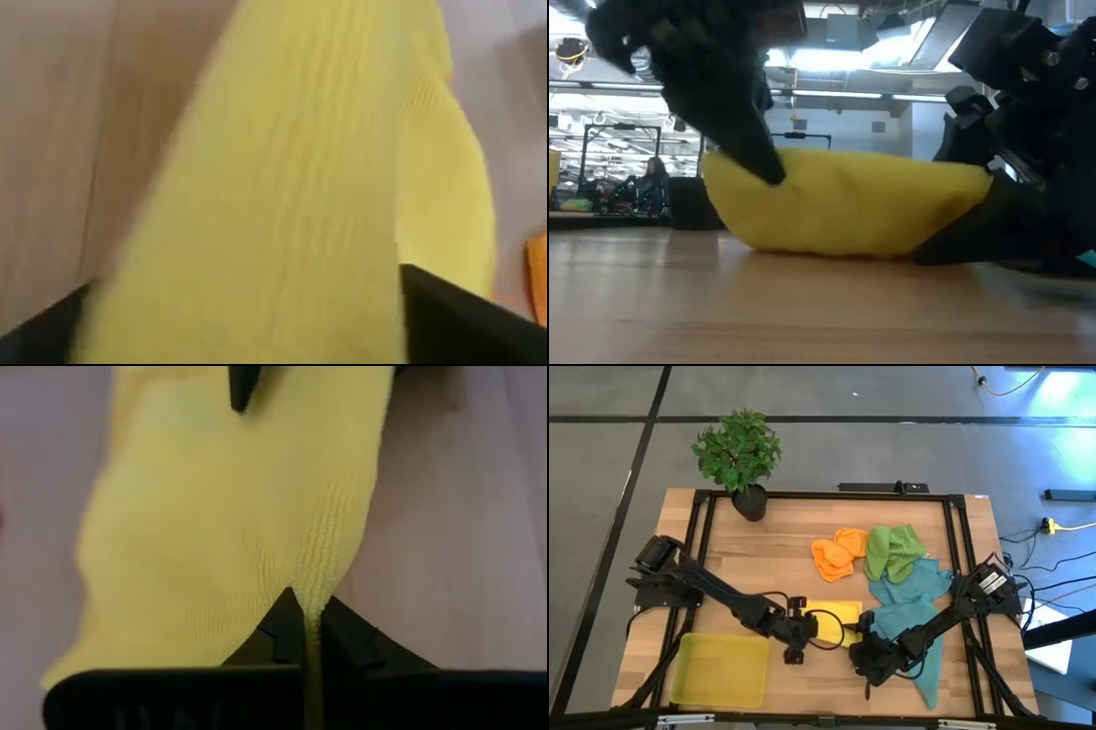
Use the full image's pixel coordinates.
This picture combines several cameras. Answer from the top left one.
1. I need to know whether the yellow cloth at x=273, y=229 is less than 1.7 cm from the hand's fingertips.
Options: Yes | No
No
